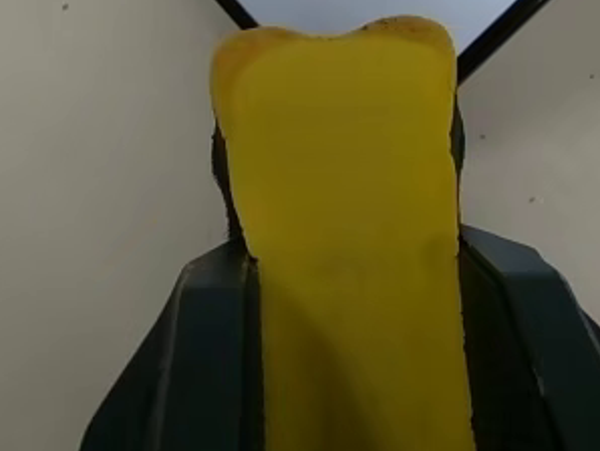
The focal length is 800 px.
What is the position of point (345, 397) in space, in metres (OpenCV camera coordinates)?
(0.005, 0.019, 0.088)

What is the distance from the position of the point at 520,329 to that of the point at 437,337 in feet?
0.052

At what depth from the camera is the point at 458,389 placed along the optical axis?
88mm

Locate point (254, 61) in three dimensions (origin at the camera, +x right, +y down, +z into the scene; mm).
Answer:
(-5, -20, 95)

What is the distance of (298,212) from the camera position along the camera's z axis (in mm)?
91

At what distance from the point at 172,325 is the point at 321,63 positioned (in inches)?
1.46

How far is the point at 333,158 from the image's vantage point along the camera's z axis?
9.2cm

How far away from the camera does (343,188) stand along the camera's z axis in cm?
9.1

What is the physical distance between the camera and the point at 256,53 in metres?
0.096

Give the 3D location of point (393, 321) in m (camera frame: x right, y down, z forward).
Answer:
(0.010, 0.010, 0.088)

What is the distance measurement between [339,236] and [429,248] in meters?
0.010

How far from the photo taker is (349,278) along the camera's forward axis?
0.292 feet

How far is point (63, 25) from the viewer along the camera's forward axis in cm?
22.1

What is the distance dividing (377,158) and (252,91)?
0.055 ft

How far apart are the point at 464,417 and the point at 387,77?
4.0 centimetres

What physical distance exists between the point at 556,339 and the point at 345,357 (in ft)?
0.080

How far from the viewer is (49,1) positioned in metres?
0.223

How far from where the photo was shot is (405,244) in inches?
3.53
